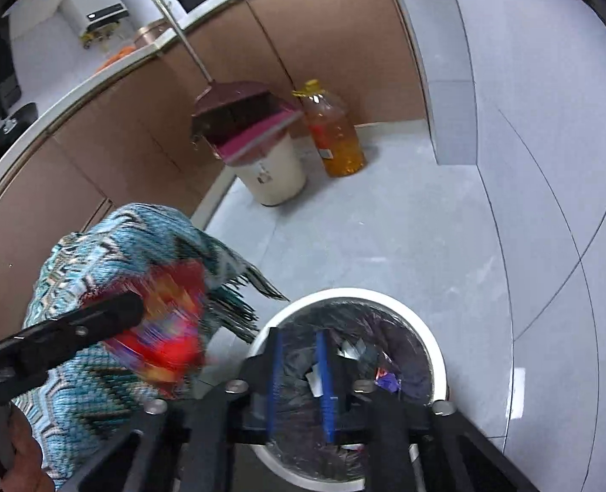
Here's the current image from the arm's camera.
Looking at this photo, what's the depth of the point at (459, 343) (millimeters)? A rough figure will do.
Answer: approx. 440 millimeters
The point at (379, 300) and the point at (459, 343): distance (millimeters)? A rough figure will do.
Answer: approx. 305 millimeters
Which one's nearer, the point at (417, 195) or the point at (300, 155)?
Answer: the point at (417, 195)
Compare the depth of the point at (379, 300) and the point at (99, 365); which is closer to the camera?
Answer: the point at (99, 365)
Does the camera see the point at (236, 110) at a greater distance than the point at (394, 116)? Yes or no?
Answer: no
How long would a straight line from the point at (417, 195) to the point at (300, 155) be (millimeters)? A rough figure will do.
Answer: approx. 578 millimeters
